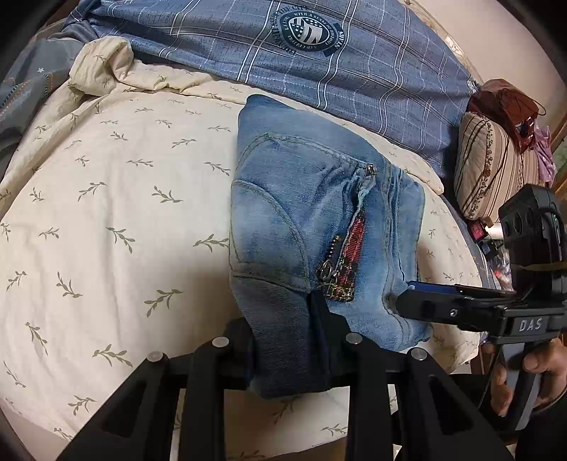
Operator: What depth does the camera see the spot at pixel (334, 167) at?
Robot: 6.0 inches, roughly.
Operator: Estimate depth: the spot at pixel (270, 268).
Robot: 4.4 inches.
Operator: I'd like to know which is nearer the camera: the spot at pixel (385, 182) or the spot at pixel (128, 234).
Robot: That would be the spot at pixel (128, 234).
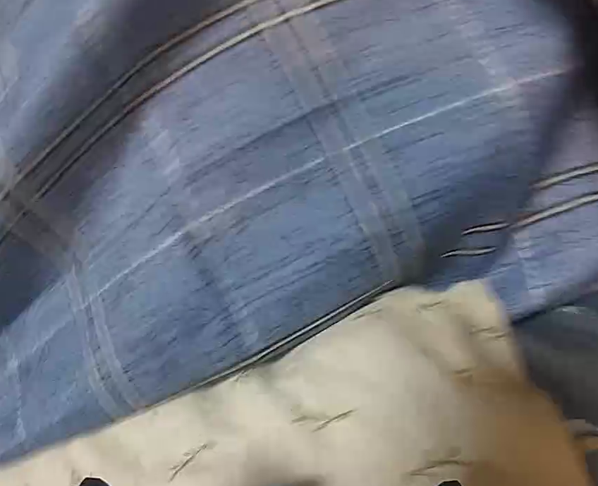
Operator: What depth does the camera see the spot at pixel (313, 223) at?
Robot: 8.1 inches, roughly.
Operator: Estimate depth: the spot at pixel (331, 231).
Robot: 8.1 inches.
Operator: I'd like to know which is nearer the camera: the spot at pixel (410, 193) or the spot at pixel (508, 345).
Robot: That would be the spot at pixel (508, 345).
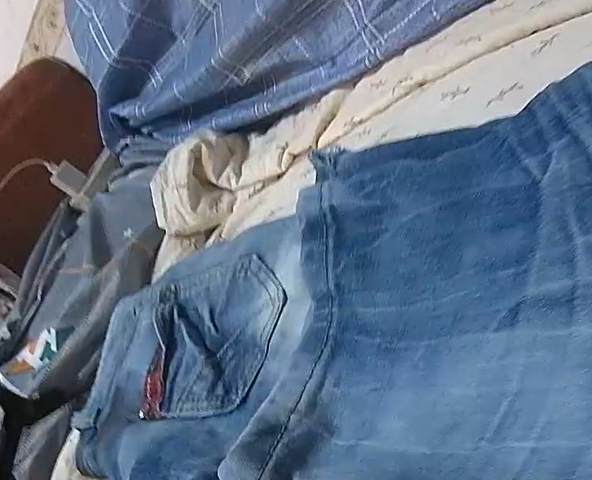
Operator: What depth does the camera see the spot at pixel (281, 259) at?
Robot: 12.1 inches, roughly.
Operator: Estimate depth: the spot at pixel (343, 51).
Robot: 19.5 inches.
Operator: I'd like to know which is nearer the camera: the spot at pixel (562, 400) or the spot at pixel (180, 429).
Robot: That would be the spot at pixel (562, 400).
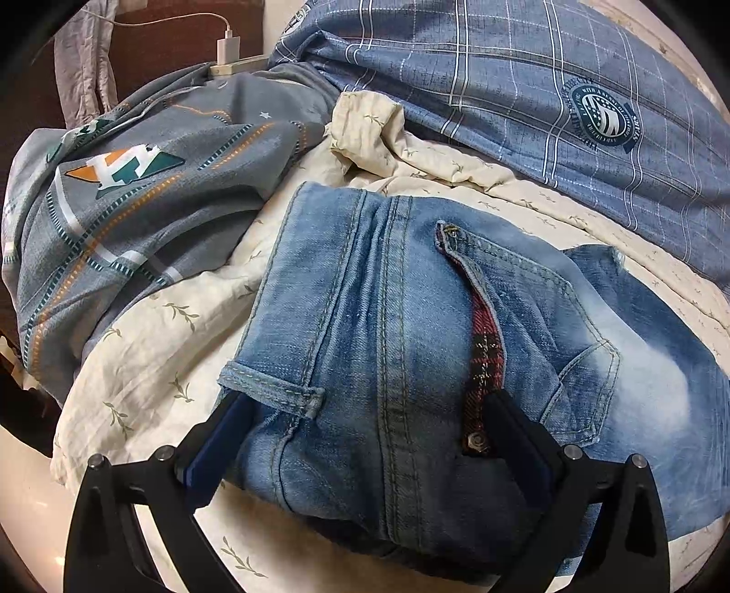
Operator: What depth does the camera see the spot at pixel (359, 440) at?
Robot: 3.6 inches, roughly.
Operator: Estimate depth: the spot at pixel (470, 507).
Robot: 3.2 inches.
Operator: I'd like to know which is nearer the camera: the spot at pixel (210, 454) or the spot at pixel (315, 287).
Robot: That would be the spot at pixel (210, 454).
